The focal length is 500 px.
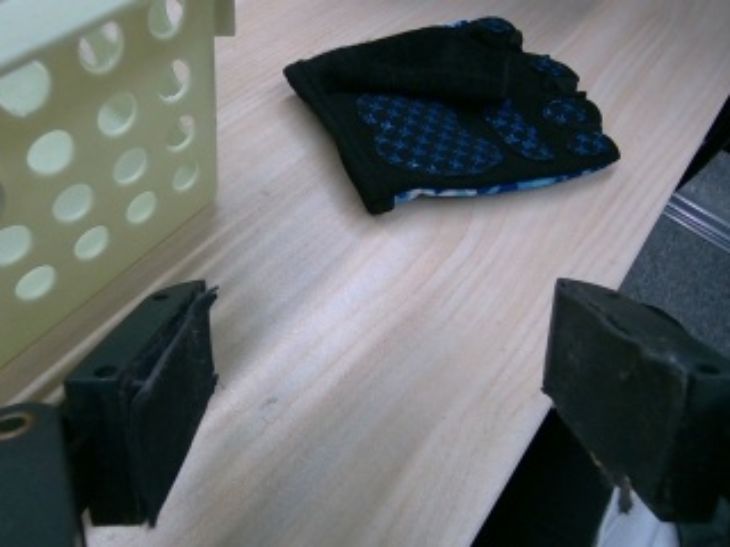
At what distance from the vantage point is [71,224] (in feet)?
0.35

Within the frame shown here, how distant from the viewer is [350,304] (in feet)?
0.48

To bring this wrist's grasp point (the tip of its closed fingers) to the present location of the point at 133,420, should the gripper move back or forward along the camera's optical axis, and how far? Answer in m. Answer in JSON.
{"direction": "back", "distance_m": 0.050}

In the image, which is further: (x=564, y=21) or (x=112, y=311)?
(x=564, y=21)

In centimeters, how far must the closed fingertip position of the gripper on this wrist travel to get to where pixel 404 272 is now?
4.3

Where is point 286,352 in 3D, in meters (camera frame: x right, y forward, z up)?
(-0.022, 0.134, -0.021)

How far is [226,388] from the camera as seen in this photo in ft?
0.41

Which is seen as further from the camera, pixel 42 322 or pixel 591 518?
pixel 591 518

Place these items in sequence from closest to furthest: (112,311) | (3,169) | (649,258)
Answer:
1. (3,169)
2. (112,311)
3. (649,258)

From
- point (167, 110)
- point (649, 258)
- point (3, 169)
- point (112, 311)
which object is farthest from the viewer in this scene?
point (649, 258)

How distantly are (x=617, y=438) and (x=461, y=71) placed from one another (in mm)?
156

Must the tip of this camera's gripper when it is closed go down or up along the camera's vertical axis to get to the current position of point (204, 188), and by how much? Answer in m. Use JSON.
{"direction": "up", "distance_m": 0.033}

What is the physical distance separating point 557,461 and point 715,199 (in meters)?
1.15

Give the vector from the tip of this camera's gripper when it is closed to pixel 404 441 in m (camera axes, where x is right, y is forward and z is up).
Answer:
(0.006, 0.014, -0.036)

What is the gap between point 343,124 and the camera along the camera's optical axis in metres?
0.17

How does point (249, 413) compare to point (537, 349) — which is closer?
point (249, 413)

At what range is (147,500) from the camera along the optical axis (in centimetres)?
6.6

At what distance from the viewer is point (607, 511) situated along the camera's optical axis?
8.03 inches

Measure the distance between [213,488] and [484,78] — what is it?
0.17 m

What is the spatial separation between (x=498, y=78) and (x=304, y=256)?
110 mm

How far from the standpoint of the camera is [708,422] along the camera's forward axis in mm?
66

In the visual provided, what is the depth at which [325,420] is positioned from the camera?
4.99 inches

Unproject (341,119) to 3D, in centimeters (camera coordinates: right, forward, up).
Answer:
(-0.9, 17.5, 5.4)

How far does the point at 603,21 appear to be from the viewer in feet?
0.85

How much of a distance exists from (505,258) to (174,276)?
104 millimetres

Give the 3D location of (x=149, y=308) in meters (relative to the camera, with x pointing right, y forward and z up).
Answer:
(-0.037, 0.082, -0.006)
